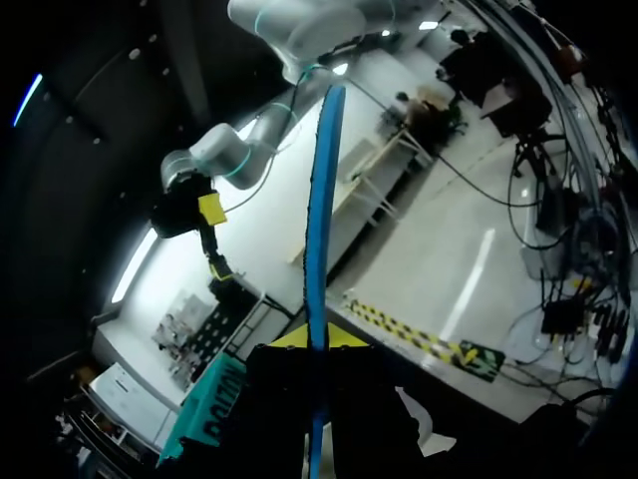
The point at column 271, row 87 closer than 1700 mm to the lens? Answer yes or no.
no
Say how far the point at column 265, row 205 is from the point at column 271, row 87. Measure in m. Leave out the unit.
2.166
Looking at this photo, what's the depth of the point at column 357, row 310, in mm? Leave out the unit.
2003
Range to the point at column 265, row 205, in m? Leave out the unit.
2.989
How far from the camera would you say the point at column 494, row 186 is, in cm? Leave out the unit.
132.9
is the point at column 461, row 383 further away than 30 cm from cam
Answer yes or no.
yes
